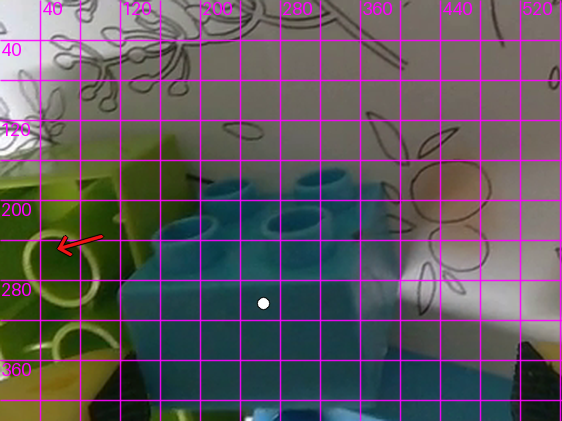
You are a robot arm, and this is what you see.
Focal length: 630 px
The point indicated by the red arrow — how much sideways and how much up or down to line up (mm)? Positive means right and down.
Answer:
(-43, -12)
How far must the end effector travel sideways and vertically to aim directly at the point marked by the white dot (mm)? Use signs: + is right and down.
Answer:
(-9, -19)
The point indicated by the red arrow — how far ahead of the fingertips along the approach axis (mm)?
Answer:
15
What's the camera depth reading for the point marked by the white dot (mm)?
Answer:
80
